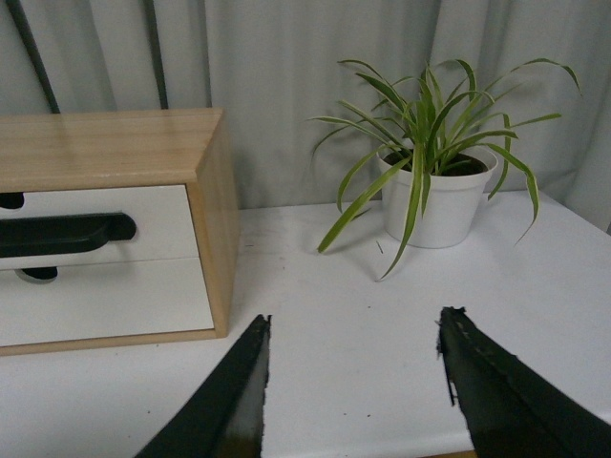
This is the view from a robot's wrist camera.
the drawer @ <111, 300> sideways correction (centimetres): left by 21.7
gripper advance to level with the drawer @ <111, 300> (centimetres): 23.8
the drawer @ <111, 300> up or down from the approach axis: down
